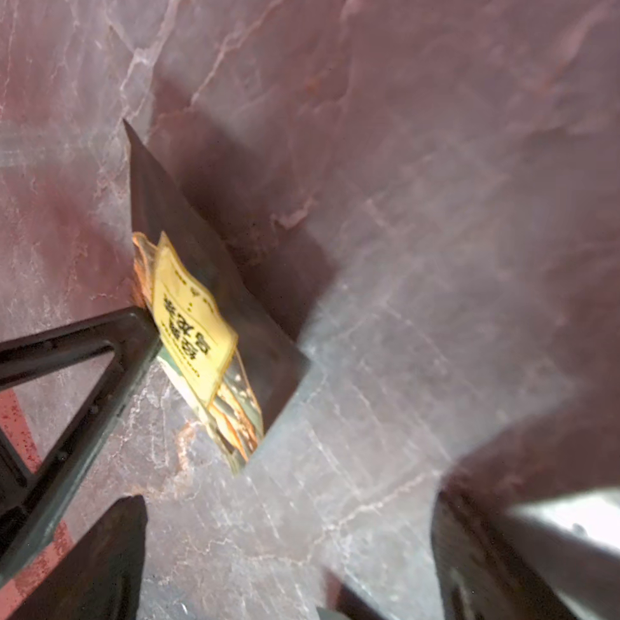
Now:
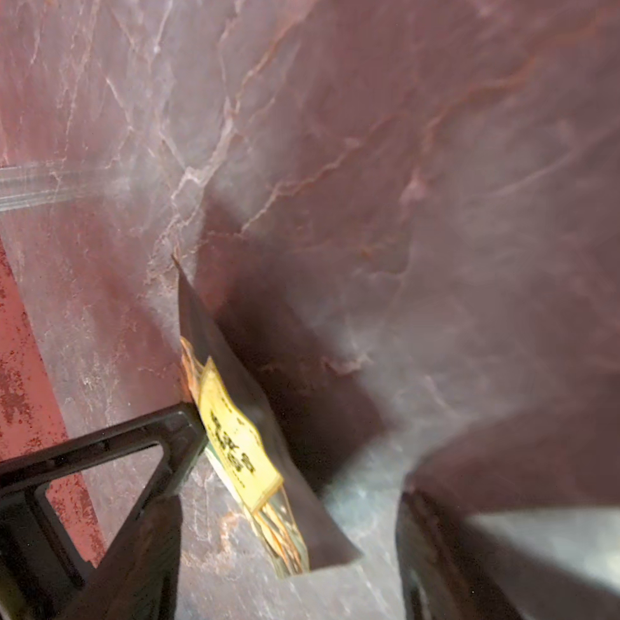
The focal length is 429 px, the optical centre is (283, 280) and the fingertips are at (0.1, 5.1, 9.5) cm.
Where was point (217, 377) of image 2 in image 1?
[170, 250]
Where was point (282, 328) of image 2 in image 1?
[232, 197]
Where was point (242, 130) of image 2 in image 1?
out of view
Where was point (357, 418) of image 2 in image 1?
[305, 270]
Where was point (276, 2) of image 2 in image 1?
out of view
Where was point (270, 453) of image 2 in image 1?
[225, 311]
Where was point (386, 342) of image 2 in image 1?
[330, 177]
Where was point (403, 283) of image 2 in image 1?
[344, 108]
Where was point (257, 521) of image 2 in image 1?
[213, 415]
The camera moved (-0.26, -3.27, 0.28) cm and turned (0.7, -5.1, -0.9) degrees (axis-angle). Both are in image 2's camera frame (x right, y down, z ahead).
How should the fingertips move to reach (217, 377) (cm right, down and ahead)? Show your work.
Same point in image 1: (170, 250)
Lens distortion: small, but non-square pixels can throw off triangulation
Depth: about 13.2 cm
Right of the camera: about -2.0 cm
Down from the camera: about 2.8 cm
From the fingertips = (right, down, depth) - fingertips = (-2.0, 2.8, 13.2) - (0.1, 5.1, 9.5) = (-2.1, -2.3, 3.7) cm
Between the fingers? no
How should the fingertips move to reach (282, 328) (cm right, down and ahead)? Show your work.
Same point in image 1: (232, 197)
Lens distortion: small
With the camera's turn undone = (232, 197) rotated by (-0.7, 5.1, 0.9) degrees = (272, 202)
Disparity in y = 202 - 328 = -126 px
Pixels from centre = 202 - 280 = -78 px
Depth = (focal length * move down - pixels from centre * move ahead) / disparity = (429 * (-3.27) - (-78) * 0.28) / (-126) = (-1402.83 - (-21.84)) / (-126) = -1380.99 / (-126) = 11.0 cm
Right of the camera = (x - centre x) * depth / focal length = (282 - 283) * 11.0 / 429 = 0.0 cm
Down from the camera = (y - centre y) * depth / focal length = (328 - 280) * 11.0 / 429 = 1.2 cm
From the fingertips = (right, down, depth) - fingertips = (0.0, 1.2, 11.0) - (0.1, 5.1, 9.5) = (-0.1, -3.9, 1.5) cm
Between the fingers? no
